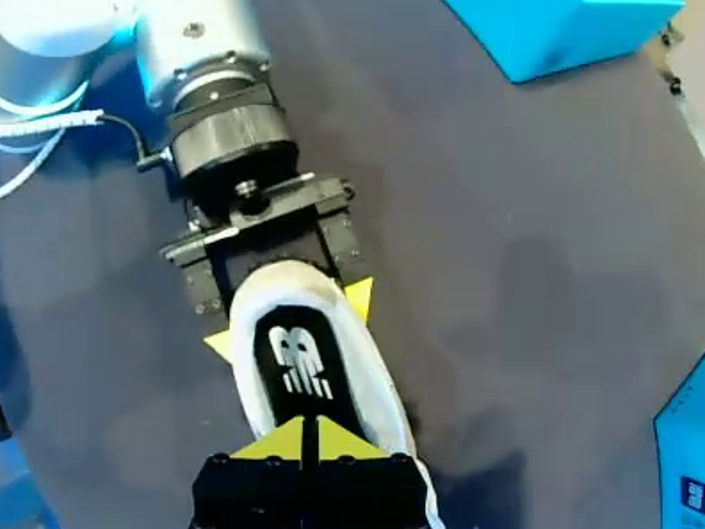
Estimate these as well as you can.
Query: Given the surface at (575, 419) and the surface at (273, 376), return the one farther from the camera.
Result: surface at (575, 419)
Query: If you measured straight from the surface at (111, 275) to the surface at (508, 349) with a ruler, what would you get in centimetres? Digits only.
Result: 35.1
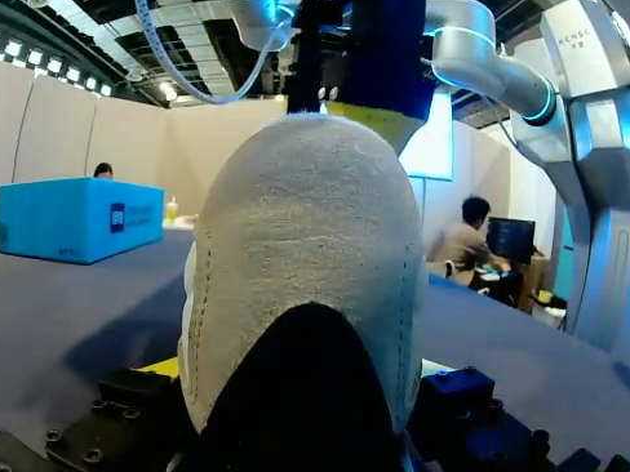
Query: Given the surface at (174, 381) and the surface at (478, 263), return the one farther from the camera.
Result: surface at (478, 263)
Query: If you measured straight from the surface at (496, 285) to the surface at (509, 259) with a ruler, what would you get in centimetres? Digits only.
Result: 44.5
